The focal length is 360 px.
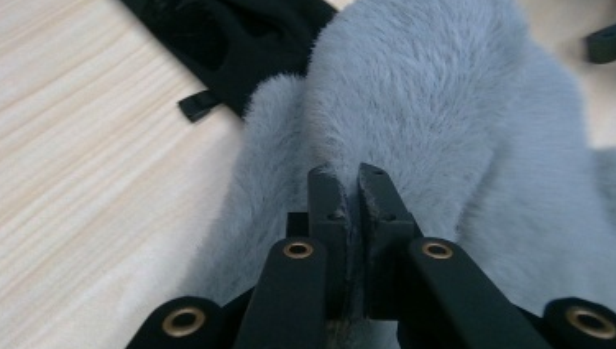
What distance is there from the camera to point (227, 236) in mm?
144

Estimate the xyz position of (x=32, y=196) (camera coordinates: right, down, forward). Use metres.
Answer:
(-0.126, 0.010, 0.164)

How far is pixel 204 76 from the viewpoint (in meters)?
0.19

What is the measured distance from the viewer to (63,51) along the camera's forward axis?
0.650ft

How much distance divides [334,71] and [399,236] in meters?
0.07

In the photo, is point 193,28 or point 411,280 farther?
point 193,28

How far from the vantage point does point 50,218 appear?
0.525 feet

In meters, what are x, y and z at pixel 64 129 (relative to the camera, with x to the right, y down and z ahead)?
(-0.121, -0.023, 0.179)

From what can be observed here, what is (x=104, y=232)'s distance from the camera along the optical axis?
15.9 cm

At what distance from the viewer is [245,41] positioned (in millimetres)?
184

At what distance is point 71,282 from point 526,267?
183mm

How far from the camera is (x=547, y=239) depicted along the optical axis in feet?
0.47

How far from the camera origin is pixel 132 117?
0.602 ft

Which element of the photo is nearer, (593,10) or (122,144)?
(122,144)

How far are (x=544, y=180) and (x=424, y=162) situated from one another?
79 millimetres

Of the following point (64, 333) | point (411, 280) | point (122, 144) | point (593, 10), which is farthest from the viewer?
point (593, 10)

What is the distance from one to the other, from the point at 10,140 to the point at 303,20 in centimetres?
16.0
